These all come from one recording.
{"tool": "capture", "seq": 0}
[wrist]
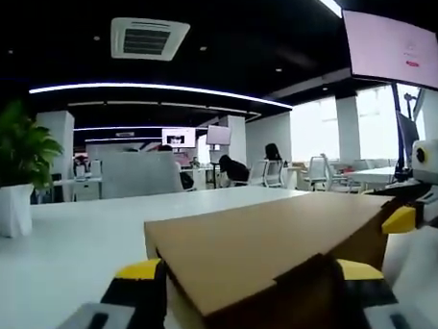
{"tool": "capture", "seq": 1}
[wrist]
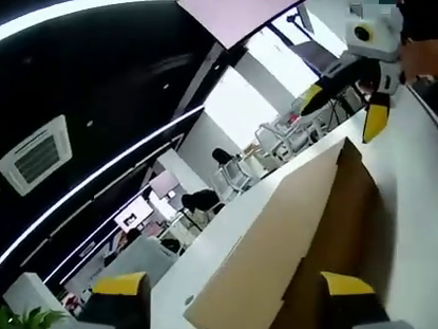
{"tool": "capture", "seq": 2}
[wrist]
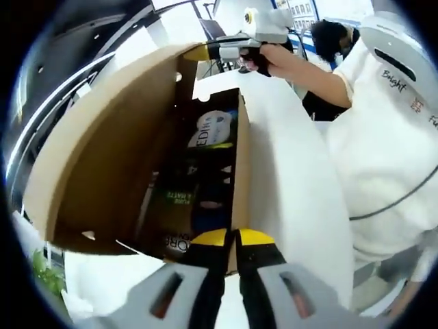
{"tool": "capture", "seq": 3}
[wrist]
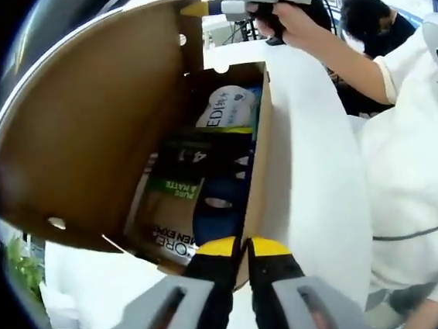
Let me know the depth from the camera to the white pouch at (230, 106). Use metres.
It's about 0.22 metres away.
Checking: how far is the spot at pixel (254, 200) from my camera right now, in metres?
0.14 metres.
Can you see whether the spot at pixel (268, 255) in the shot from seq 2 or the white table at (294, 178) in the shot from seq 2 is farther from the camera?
Farther: the white table at (294, 178) in the shot from seq 2
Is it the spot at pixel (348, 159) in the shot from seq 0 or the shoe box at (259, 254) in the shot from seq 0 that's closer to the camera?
Looks like the shoe box at (259, 254) in the shot from seq 0.
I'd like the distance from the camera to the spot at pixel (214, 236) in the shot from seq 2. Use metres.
Its depth is about 0.10 metres.
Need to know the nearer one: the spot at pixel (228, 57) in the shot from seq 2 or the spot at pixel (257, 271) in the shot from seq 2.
The spot at pixel (257, 271) in the shot from seq 2 sits closer.
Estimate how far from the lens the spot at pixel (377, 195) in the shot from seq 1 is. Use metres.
Approximately 0.27 metres.
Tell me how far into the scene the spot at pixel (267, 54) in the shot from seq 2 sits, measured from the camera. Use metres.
Approximately 0.19 metres.
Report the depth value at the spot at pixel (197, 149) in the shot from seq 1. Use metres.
About 6.03 metres.
